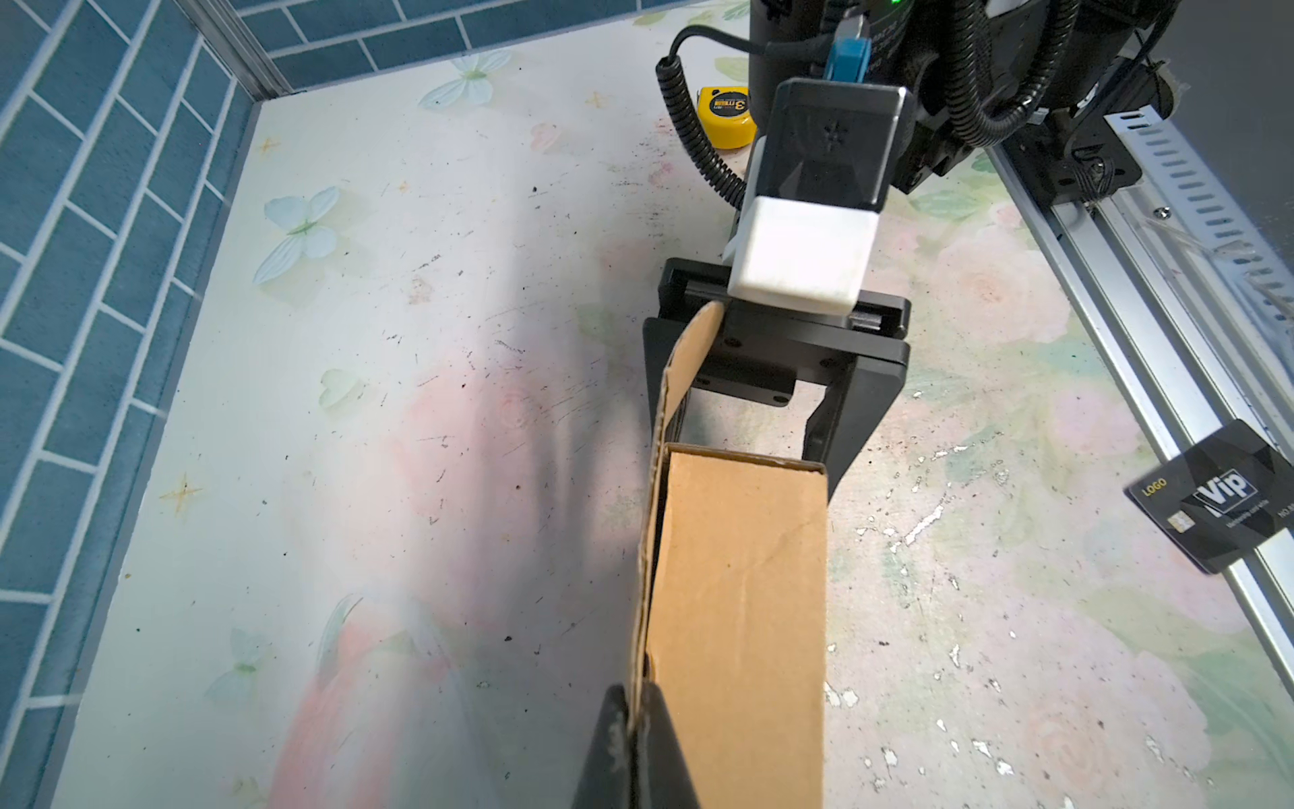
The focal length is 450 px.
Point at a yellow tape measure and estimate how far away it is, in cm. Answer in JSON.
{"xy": [721, 102], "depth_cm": 39.3}
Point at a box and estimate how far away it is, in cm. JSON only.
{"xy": [730, 627], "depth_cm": 11.9}
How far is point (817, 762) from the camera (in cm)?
10.9
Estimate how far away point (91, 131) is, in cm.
38.9
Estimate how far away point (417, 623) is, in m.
0.296
